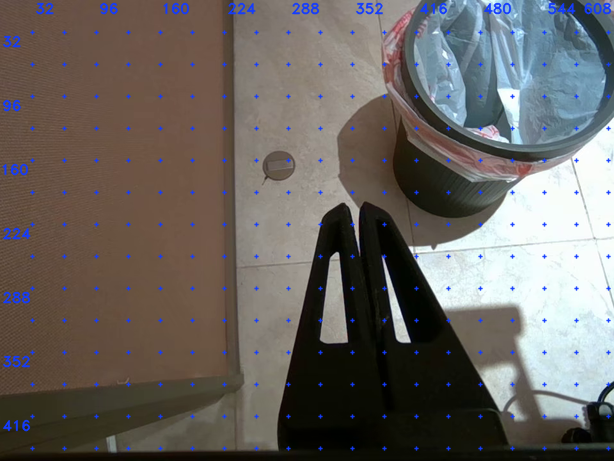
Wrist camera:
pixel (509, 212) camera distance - 69.8 centimetres
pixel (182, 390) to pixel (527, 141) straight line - 52.5 centimetres
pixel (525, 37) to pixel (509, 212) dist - 28.3 centimetres
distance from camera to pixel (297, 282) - 69.3 centimetres
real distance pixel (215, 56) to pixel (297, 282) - 40.3 centimetres
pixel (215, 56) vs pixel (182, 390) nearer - pixel (182, 390)
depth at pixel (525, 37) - 53.4 centimetres
